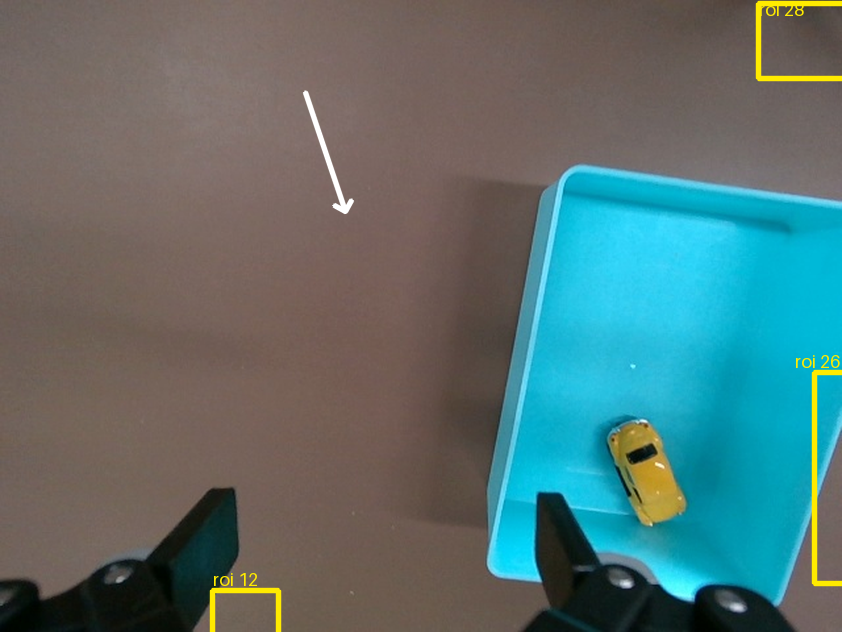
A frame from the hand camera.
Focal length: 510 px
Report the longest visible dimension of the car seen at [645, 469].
100 millimeters
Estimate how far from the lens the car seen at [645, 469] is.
457 millimeters
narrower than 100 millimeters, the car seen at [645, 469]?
yes
